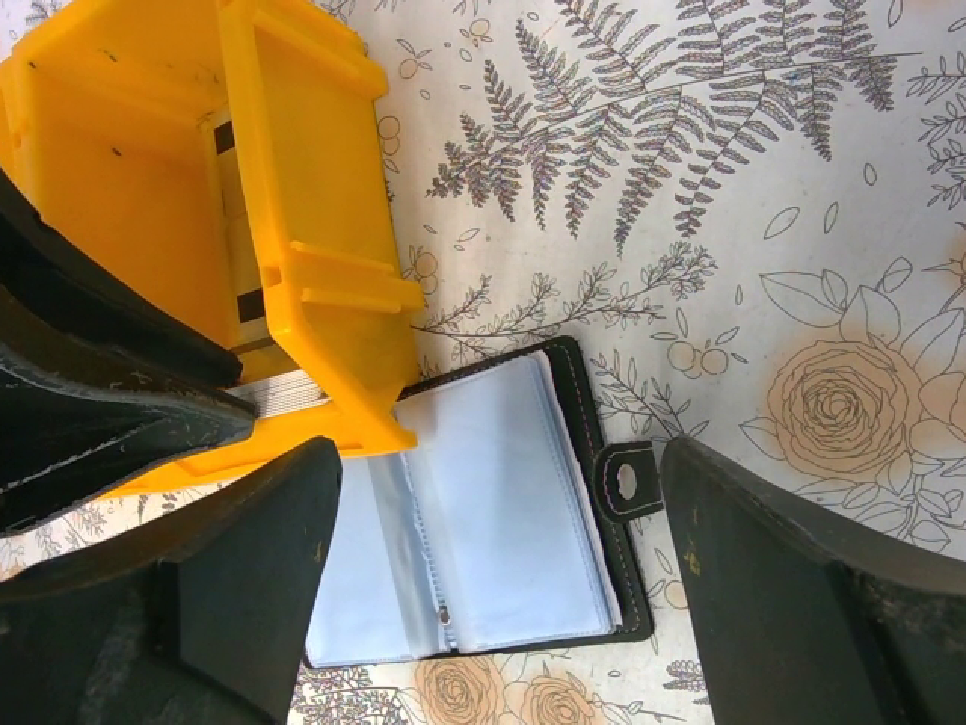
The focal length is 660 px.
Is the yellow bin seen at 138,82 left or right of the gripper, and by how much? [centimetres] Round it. 15 to the left
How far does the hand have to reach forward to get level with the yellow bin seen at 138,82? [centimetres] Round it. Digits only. 18
